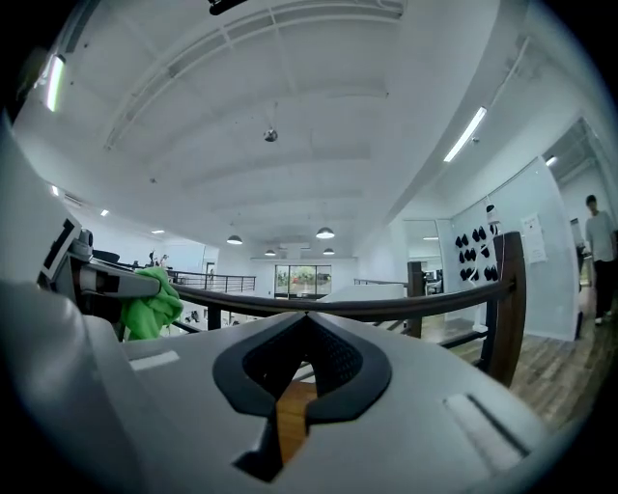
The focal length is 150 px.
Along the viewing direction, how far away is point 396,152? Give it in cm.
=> Approximately 163.2 cm.
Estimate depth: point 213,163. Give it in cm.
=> Approximately 268.6 cm.
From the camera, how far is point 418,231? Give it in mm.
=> Approximately 2867 mm.
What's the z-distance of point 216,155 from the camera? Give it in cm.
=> Approximately 250.7 cm.
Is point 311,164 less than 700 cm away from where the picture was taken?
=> Yes.
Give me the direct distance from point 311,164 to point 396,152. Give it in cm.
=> Approximately 179.8 cm.
